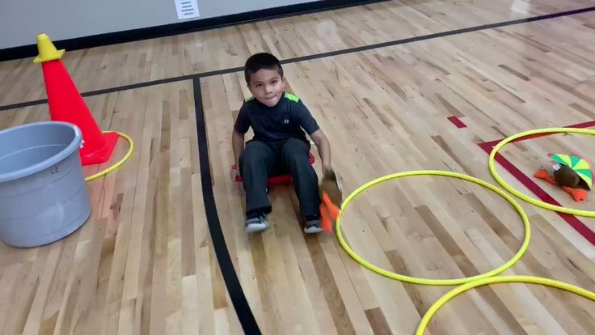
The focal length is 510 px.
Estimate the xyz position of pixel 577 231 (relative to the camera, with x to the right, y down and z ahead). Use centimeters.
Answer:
(96, 22, 175)

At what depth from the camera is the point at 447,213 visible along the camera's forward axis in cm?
191

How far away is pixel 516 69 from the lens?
311 centimetres

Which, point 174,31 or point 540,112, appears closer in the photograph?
point 540,112

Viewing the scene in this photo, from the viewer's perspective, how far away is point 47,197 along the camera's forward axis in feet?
6.00

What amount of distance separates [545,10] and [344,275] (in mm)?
3428

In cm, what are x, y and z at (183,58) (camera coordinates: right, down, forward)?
(-90, -86, 400)

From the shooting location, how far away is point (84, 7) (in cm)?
444

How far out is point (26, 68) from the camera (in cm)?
423

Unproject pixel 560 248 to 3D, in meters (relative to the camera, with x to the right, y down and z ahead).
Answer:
(0.87, 0.27, 1.68)

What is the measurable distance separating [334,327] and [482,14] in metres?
3.52

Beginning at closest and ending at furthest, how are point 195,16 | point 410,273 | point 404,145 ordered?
point 410,273
point 404,145
point 195,16

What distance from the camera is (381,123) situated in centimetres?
262

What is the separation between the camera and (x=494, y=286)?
5.14ft

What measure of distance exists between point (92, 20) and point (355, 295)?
3926 millimetres

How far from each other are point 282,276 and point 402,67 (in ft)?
6.72

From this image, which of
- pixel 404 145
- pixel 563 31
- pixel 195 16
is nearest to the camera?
pixel 404 145

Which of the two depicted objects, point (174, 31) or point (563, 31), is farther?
point (174, 31)

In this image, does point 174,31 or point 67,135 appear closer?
point 67,135

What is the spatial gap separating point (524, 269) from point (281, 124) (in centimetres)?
101

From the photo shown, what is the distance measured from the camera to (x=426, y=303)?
5.03 feet

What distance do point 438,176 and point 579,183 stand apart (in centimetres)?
52

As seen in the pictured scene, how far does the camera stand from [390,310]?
1521mm
